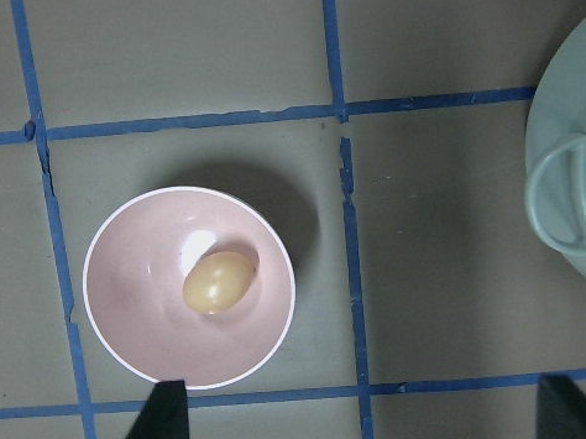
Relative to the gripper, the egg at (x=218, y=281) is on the left.
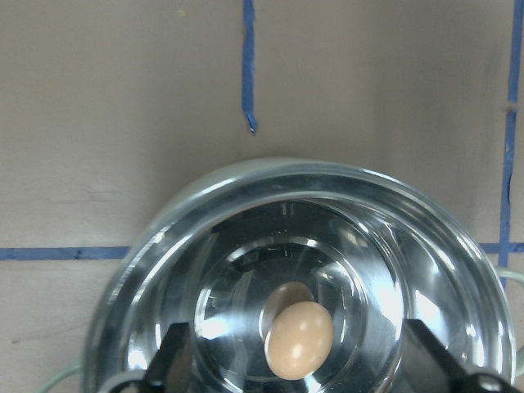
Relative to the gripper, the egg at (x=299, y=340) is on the right.
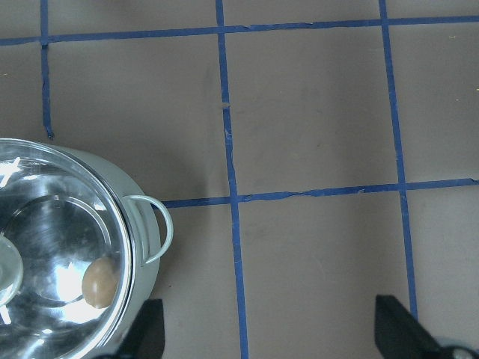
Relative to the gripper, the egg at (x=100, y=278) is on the left.
